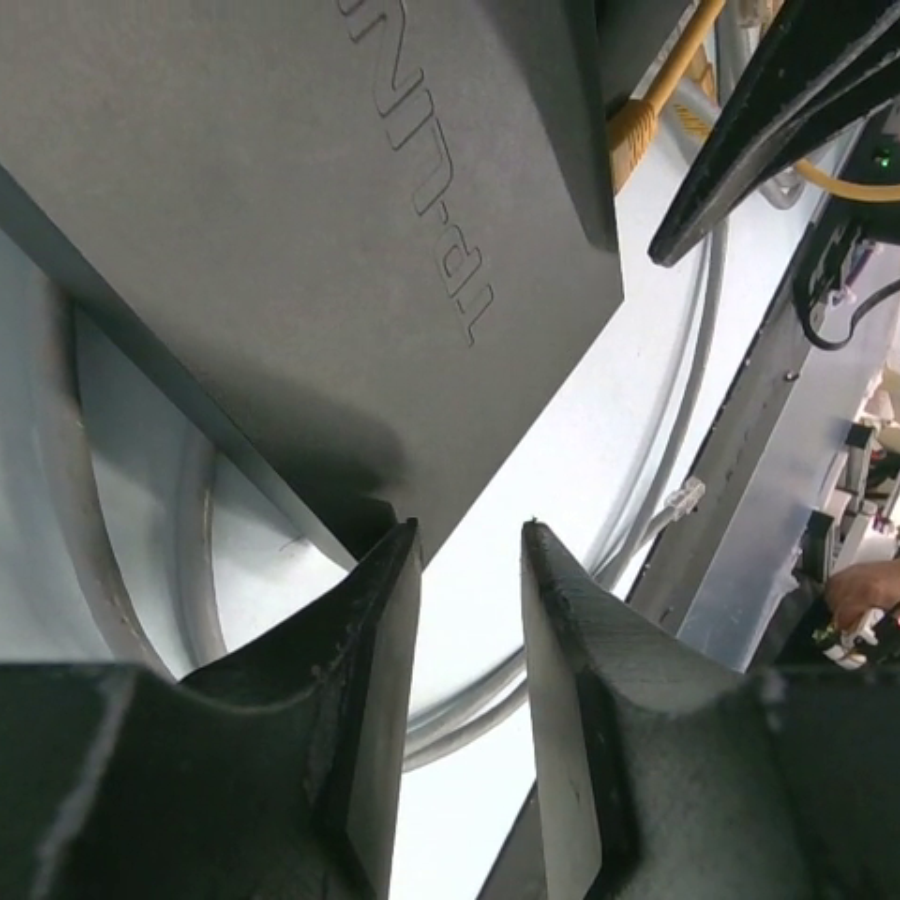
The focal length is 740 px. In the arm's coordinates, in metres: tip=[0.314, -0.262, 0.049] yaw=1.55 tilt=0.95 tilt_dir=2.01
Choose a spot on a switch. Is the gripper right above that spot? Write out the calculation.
Switch: at (282, 209)
Going straight down, the gripper lands at: (400, 512)
Offset right in the picture ≈ -0.025 m
Offset up in the picture ≈ 0.068 m
Picture right, in the arm's axes = (cos(yaw), sin(yaw)) = (cos(1.55), sin(1.55)) = (0.021, 1.000)
Picture up, in the arm's axes = (-sin(yaw), cos(yaw)) = (-1.000, 0.021)
Move = offset right * picture right + offset up * picture up = -0.025 * (0.021, 1.000) + 0.068 * (-1.000, 0.021) = (-0.069, -0.024) m
Goal = tip + move = (0.314, -0.262) + (-0.069, -0.024) = (0.245, -0.286) m
Distance to move = sqrt((-0.069)^2 + (-0.024)^2) = 0.073 m
Lined up (within 0.02 m)? 0.073 >= 0.02, so no
